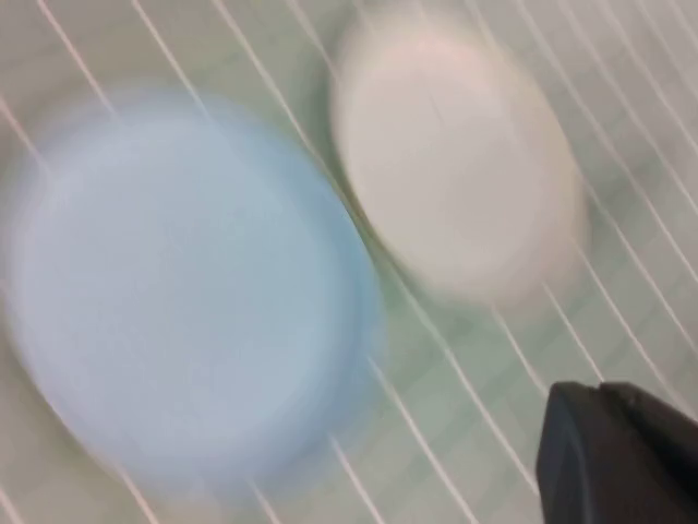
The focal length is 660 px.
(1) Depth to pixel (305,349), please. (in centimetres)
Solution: Close to 38.4 centimetres.
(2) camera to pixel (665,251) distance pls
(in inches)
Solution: It's about 20.1 inches away.
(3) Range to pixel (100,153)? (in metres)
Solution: It's about 0.385 metres away.
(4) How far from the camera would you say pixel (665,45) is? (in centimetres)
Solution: Looks like 60.4 centimetres.
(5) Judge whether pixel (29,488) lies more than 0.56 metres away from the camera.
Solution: No.
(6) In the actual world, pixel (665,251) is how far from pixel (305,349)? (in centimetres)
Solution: I get 30.1 centimetres.
